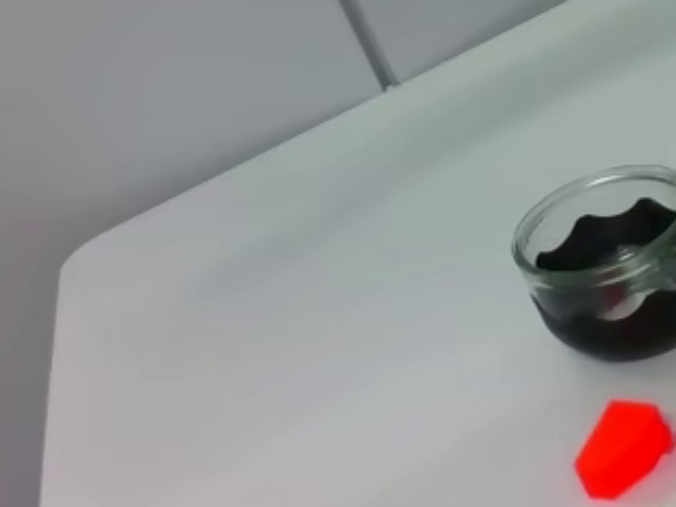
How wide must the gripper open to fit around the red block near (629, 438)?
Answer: I'd say 2.3 centimetres.
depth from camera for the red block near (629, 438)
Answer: Depth: 45.5 centimetres.
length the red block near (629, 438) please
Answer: around 3.6 centimetres
